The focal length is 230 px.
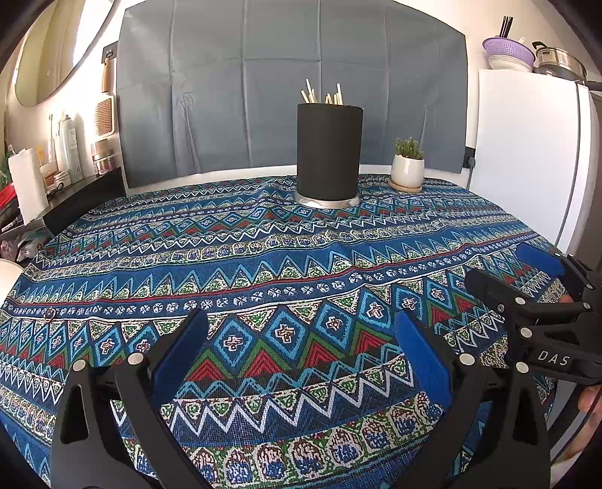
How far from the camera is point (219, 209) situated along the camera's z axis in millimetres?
359

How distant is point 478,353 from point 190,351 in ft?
0.63

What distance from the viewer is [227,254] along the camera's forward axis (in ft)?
0.80

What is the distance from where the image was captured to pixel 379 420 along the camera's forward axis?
9.7 centimetres

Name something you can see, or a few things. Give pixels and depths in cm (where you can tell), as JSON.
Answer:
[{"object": "small potted succulent", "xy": [408, 167], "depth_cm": 44.7}, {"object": "paper roll", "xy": [26, 184]}, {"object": "patterned tablecloth", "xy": [263, 271], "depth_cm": 21.9}, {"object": "black cylindrical utensil holder", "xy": [330, 151], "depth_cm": 32.5}, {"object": "white fridge", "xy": [527, 158]}]

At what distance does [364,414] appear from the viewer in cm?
10.2

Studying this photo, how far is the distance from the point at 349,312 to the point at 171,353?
0.14m

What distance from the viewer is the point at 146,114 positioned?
0.46 meters

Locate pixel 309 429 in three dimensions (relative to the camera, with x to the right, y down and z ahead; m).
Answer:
(0.005, 0.099, 0.096)

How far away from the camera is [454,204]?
41.5 cm

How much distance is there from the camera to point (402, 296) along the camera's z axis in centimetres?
18.9

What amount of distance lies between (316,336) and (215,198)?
344 mm

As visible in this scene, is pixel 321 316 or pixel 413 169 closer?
pixel 321 316

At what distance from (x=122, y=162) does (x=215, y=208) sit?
44.8 cm

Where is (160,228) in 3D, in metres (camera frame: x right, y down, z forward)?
(-0.209, -0.026, 0.301)

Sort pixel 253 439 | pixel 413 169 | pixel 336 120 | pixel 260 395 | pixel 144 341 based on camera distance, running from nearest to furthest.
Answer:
pixel 253 439 < pixel 260 395 < pixel 144 341 < pixel 336 120 < pixel 413 169

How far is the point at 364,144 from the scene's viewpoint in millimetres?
628

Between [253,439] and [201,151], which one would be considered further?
[201,151]
